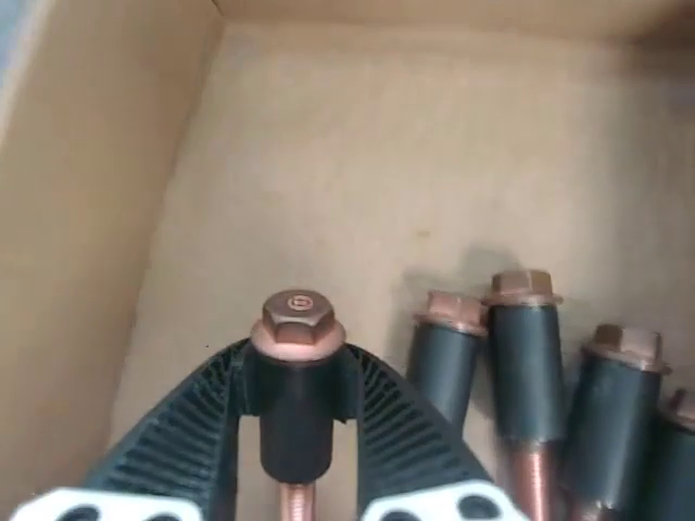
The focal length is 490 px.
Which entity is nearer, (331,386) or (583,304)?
(331,386)

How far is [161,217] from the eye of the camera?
19.3 centimetres

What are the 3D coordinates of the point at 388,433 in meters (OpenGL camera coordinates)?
(0.006, -0.032, -0.092)

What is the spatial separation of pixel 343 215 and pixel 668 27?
12.1cm

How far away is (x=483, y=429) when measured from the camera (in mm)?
155

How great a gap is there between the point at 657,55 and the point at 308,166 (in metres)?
0.125

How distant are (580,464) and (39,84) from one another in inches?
7.19

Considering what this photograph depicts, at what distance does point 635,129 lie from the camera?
163 mm

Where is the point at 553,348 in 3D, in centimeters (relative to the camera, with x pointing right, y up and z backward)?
(5.7, -2.5, -14.2)

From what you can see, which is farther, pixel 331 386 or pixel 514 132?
pixel 514 132

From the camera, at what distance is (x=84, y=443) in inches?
6.87

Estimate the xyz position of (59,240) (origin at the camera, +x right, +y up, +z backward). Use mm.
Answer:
(-91, 6, -152)

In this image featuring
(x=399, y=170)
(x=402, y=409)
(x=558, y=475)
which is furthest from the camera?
(x=399, y=170)

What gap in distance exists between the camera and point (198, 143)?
197mm

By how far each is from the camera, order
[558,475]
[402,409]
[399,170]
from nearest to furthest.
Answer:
[402,409]
[558,475]
[399,170]

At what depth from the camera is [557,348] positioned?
0.469 ft

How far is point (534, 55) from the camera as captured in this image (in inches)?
6.85

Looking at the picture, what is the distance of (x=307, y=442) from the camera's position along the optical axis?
0.114 meters

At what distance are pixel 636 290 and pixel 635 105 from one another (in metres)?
0.063

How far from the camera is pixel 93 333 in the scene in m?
0.172

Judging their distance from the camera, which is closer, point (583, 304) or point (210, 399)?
point (210, 399)

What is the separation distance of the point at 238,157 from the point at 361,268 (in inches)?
2.64

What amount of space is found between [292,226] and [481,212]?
68 millimetres
